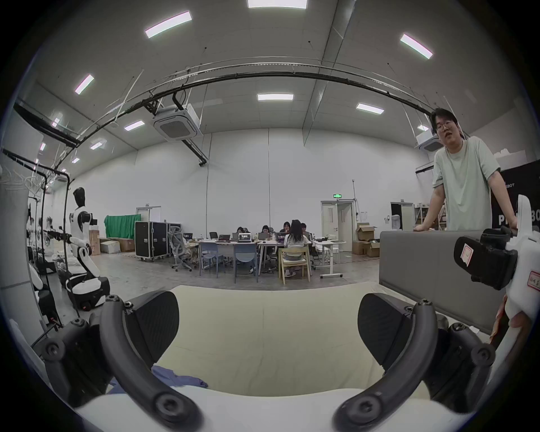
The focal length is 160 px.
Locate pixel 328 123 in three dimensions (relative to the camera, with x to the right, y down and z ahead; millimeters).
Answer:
(2586, -4099, 5983)

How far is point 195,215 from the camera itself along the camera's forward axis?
6141 millimetres

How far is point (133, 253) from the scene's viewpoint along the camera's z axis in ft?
16.304

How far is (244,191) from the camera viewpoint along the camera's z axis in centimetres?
622.1

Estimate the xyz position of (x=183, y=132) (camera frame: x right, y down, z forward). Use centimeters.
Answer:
(-204.2, -199.1, 308.5)

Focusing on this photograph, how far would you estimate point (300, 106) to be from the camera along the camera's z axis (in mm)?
5041

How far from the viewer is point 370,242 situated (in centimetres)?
476.2

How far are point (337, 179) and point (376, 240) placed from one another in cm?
298.8

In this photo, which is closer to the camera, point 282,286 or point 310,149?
point 282,286

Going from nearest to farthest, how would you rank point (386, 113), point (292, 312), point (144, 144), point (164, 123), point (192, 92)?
point (292, 312) < point (164, 123) < point (192, 92) < point (386, 113) < point (144, 144)

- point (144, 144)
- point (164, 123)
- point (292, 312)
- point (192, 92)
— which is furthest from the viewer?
point (144, 144)

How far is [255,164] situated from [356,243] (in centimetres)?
513.8

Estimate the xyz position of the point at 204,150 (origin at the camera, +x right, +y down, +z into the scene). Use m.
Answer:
(-2.927, -2.980, 6.391)

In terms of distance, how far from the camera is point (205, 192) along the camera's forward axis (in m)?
6.222

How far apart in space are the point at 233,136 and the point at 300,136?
2.995m

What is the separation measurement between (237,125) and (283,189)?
3512 millimetres

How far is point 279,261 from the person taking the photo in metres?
3.219

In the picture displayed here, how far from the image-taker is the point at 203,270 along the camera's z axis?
3.822 metres

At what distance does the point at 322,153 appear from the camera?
638.9cm

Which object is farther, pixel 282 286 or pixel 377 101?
pixel 377 101

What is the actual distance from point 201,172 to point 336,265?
624.8 cm

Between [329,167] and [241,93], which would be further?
[329,167]

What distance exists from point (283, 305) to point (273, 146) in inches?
254.77
